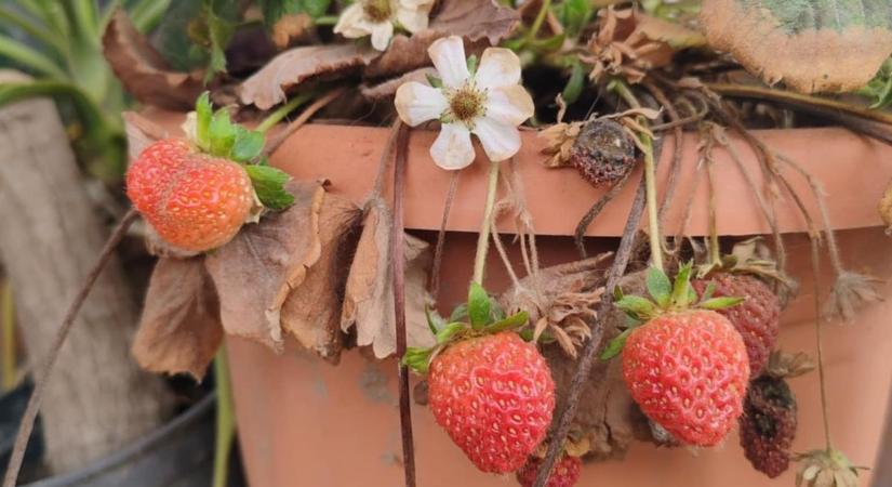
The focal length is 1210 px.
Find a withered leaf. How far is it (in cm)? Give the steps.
Position in the image: (268, 265)
Endpoints: (231, 332), (311, 183)
Span in pixels = sqrt((311 - 231)**2 + (332 - 183)**2) = 169 px
Physical span ~ 3.8 cm
Depth = focal length * physical span / span in pixels = 1210 * 3.8 / 169 = 27.2 cm
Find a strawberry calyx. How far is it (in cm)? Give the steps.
Position in the image: (663, 302)
Endpoints: (601, 352), (713, 284)
Span in pixels = sqrt((713 - 601)**2 + (352 - 284)**2) = 131 px
Physical span ~ 2.7 cm
Depth = focal length * physical span / span in pixels = 1210 * 2.7 / 131 = 24.9 cm
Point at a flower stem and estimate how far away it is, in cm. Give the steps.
Position in the image: (649, 175)
Endpoints: (621, 80), (662, 268)
Span in pixels = sqrt((662 - 621)**2 + (268 - 80)**2) = 192 px
Physical span ~ 4.2 cm
Depth = focal length * physical span / span in pixels = 1210 * 4.2 / 192 = 26.5 cm
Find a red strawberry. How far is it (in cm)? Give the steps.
Position in the image: (492, 398)
Endpoints: (470, 338), (517, 469)
Span in pixels = sqrt((517 - 470)**2 + (469 - 338)**2) = 139 px
Physical span ~ 2.8 cm
Depth = focal length * physical span / span in pixels = 1210 * 2.8 / 139 = 24.4 cm
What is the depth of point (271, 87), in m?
0.30
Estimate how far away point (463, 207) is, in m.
0.27
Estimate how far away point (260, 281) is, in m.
0.28
